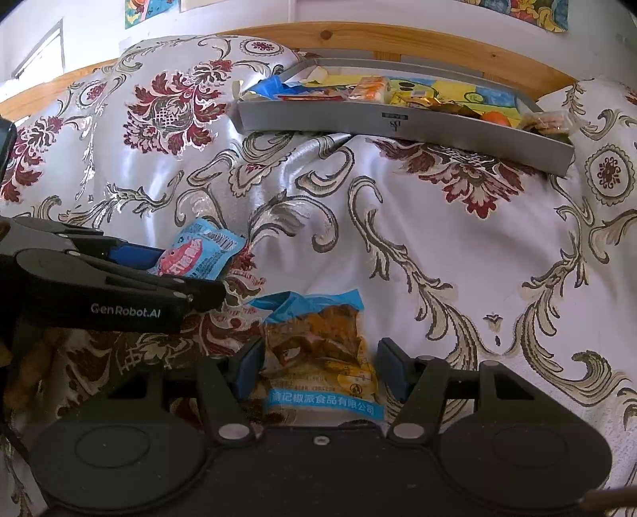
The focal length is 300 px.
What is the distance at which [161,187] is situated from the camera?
0.26m

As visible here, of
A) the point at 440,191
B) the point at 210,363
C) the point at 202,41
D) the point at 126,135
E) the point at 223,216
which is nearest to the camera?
the point at 210,363

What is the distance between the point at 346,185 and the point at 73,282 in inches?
7.32

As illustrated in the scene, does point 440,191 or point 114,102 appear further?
point 114,102

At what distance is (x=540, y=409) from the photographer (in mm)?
53

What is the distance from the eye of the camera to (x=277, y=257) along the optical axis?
0.21m

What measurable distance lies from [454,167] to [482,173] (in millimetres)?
25

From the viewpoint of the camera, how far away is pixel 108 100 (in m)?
0.26

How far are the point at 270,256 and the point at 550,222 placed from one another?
217mm

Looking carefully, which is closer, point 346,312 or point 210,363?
point 210,363

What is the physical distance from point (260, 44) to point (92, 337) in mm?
459

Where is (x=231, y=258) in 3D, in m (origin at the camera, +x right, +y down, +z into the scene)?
(-0.067, -0.012, 0.211)

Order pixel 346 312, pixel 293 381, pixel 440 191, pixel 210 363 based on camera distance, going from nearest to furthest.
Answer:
1. pixel 210 363
2. pixel 293 381
3. pixel 346 312
4. pixel 440 191

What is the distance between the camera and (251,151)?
301 millimetres

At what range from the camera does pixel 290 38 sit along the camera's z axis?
16.04 inches

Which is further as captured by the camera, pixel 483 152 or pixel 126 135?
pixel 126 135

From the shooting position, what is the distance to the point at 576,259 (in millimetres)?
161

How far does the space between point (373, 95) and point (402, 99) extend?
1.58 inches

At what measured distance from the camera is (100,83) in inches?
11.91

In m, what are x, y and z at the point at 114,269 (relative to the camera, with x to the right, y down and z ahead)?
(-0.100, -0.002, 0.118)

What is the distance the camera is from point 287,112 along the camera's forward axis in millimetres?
270

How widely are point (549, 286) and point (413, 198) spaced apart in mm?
121

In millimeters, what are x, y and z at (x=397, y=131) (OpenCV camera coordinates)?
(69, -133, 247)
